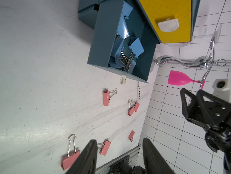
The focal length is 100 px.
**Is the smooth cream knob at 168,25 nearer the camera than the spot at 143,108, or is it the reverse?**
The smooth cream knob at 168,25.

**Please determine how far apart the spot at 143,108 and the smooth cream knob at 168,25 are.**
61 cm.

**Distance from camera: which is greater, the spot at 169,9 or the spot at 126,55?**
The spot at 126,55.

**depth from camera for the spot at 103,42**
17 cm.

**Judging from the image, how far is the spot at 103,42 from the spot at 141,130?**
76 cm.

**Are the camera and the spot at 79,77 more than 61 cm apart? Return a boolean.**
False

